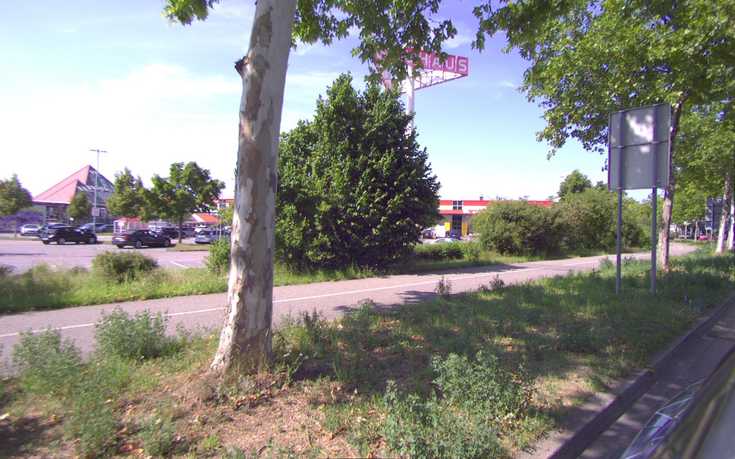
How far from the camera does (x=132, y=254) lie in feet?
30.9

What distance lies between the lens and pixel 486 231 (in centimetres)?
1930

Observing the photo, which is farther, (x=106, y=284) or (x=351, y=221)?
(x=351, y=221)

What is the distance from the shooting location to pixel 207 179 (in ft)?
108

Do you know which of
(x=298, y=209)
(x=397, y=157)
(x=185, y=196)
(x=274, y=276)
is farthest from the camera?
(x=185, y=196)

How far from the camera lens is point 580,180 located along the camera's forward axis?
48.3 meters

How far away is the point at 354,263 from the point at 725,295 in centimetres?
962

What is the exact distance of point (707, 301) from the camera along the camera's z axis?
7148 millimetres

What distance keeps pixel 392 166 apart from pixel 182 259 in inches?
562

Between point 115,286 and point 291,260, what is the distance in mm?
4585

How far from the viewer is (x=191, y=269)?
15.5 m

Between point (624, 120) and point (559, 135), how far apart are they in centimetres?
728

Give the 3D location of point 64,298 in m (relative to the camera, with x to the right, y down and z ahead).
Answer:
(-5.65, 1.33, 7.20)

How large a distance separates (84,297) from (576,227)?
84.6 feet

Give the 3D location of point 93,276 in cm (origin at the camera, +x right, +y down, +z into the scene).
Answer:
(-608, 112, 861)

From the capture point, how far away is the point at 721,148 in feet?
63.2

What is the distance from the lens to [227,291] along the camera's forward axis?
28.9 ft

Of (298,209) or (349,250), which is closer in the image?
(298,209)

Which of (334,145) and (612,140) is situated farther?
(334,145)

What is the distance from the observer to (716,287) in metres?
8.71

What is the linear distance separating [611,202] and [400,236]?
2447 centimetres

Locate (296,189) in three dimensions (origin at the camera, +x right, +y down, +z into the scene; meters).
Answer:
(-2.04, -1.04, 11.65)

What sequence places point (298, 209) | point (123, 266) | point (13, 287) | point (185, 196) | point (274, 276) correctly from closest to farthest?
point (13, 287)
point (123, 266)
point (274, 276)
point (298, 209)
point (185, 196)
